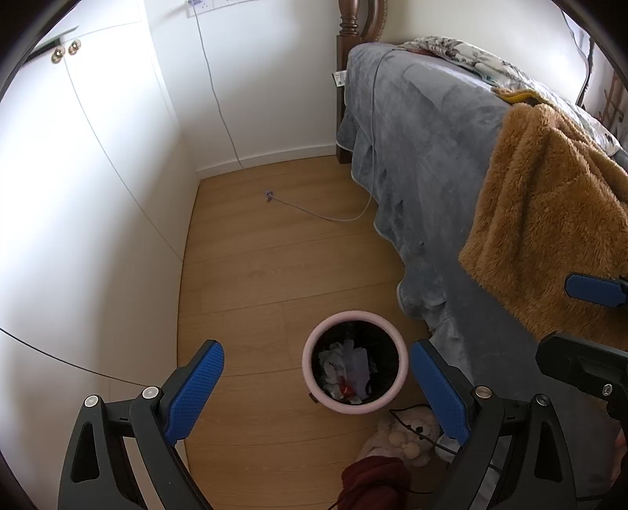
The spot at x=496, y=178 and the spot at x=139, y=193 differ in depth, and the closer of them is the spot at x=496, y=178.
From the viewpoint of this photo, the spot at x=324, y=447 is 19 in away.
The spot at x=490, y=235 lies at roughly 8 in from the camera.
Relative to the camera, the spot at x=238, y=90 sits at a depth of 26 in.
